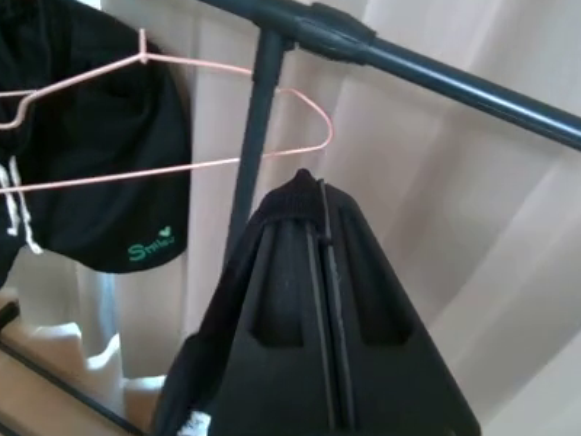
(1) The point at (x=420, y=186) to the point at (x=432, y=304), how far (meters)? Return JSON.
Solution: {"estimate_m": 0.173}
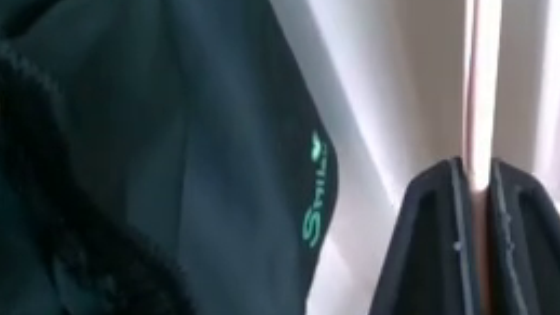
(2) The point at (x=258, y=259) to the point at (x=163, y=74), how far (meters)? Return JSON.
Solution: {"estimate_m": 0.136}
